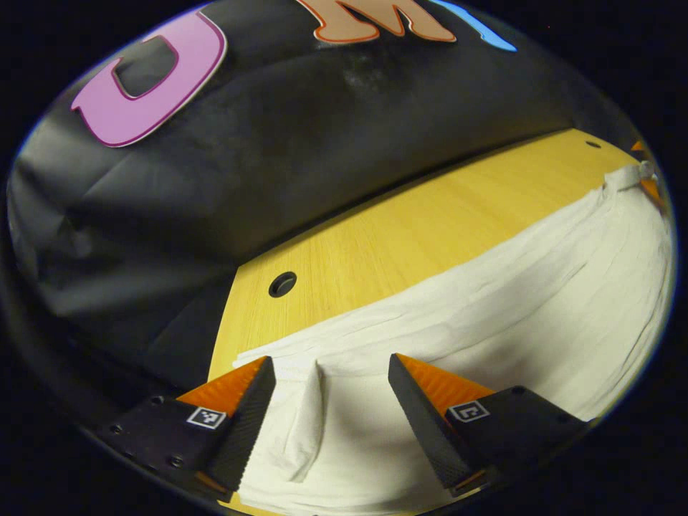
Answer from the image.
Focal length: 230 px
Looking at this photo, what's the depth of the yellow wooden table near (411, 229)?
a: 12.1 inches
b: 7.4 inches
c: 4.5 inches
a
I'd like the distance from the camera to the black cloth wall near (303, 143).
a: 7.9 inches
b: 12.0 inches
b
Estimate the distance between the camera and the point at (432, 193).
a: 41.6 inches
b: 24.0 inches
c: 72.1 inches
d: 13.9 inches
d
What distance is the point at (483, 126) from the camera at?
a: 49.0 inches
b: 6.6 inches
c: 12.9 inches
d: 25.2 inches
c
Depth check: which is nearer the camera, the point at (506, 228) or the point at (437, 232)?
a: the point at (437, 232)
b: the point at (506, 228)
b
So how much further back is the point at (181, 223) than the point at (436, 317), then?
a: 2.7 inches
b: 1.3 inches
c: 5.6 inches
c
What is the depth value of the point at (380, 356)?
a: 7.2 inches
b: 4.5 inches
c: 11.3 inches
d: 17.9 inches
a
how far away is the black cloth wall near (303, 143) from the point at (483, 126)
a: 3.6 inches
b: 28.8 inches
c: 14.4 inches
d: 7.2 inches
c
